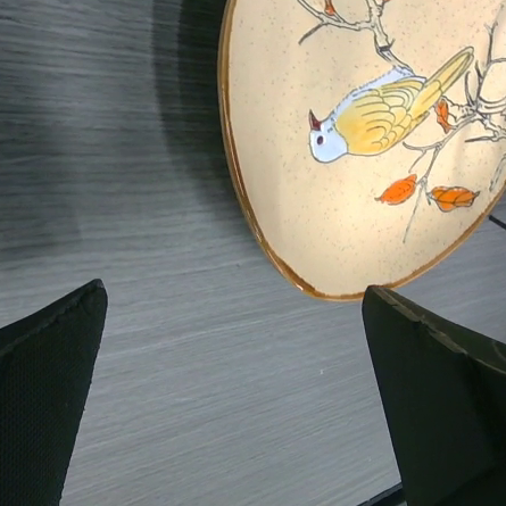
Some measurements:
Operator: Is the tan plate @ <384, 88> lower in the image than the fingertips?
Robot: no
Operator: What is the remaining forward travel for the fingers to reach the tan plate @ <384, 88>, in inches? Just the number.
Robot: 3.7
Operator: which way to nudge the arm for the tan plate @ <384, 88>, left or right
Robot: right
